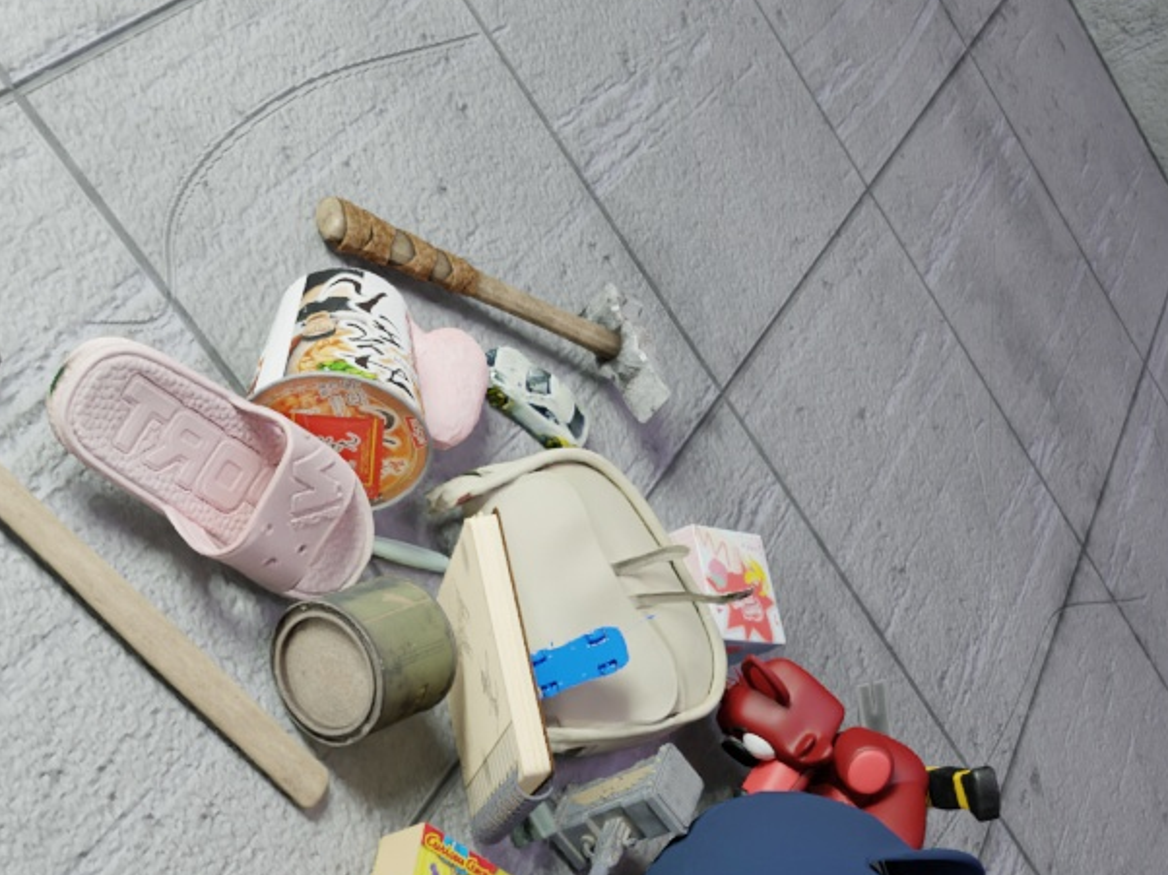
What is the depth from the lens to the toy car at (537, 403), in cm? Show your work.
Opposite edges: (486, 361), (587, 439)
Real size parallel to the image plane ~ 9.6 cm
Size in the image = sqrt((587 - 486)**2 + (439 - 361)**2) = 128 px
Focal length ~ 1780 px
Depth = focal length * real size / size in the image = 1780 * 9.6 / 128 = 133.5 cm
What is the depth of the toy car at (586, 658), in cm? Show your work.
Opposite edges: (533, 677), (628, 642)
Real size parallel to the image plane ~ 6.9 cm
Size in the image = sqrt((628 - 533)**2 + (677 - 642)**2) = 101 px
Depth = focal length * real size / size in the image = 1780 * 6.9 / 101 = 121.6 cm
